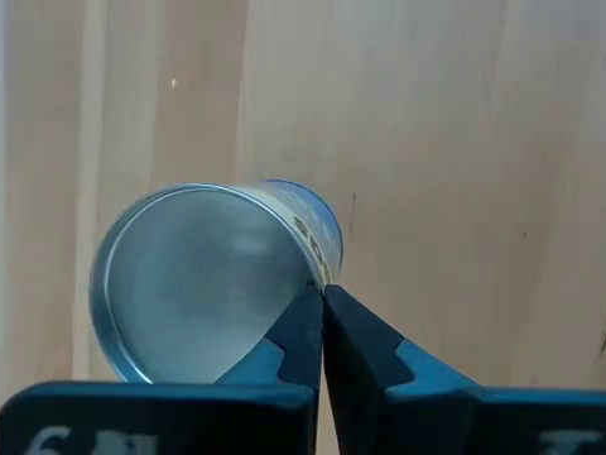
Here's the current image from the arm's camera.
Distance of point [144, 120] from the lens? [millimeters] Around 238 mm.
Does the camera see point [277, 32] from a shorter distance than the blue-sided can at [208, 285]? No.
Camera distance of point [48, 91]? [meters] I'd estimate 0.236 m.
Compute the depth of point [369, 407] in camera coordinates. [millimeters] The depth is 66 mm.
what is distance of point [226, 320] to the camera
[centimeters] Somewhere near 12.5 cm.
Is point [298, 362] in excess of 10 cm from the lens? No.
